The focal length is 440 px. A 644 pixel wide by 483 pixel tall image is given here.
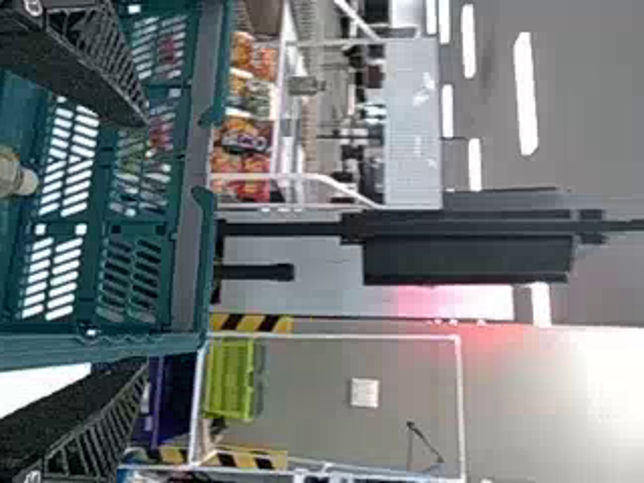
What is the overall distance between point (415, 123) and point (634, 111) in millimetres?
1887

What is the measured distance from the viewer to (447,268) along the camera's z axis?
4.934 feet

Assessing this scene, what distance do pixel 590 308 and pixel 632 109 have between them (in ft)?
4.411

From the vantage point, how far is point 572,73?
3415 millimetres

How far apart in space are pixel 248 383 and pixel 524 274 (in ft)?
3.886

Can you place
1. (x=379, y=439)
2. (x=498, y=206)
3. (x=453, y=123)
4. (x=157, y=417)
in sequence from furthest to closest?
(x=453, y=123), (x=379, y=439), (x=157, y=417), (x=498, y=206)

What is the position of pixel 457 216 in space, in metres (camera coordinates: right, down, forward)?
(0.453, -0.084, 1.454)

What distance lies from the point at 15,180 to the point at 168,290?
7.53 inches

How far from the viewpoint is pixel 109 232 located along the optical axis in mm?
507

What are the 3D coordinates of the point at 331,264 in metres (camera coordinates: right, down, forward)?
(0.047, 0.119, 2.270)

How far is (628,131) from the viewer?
2643 millimetres

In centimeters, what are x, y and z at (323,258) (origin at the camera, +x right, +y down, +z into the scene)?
(0.5, 8.8, 228.1)

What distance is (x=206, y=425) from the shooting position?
1884mm

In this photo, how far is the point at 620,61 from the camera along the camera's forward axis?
2.760 metres

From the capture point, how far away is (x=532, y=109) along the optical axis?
4.194 meters

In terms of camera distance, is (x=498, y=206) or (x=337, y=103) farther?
(x=337, y=103)

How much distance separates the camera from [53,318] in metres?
0.493

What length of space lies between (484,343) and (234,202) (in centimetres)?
135.0

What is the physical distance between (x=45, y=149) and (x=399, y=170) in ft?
3.889

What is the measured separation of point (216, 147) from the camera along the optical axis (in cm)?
156.6

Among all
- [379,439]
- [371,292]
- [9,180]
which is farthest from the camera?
[371,292]

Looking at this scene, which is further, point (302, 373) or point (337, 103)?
point (337, 103)

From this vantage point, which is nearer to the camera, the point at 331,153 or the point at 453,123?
the point at 453,123
